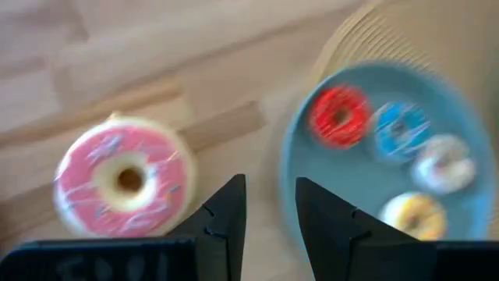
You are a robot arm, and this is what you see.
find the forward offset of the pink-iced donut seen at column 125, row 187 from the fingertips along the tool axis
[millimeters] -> approximately 46 millimeters
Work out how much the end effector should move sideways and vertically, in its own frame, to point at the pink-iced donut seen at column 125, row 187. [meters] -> 0.092 meters to the left and 0.027 meters down
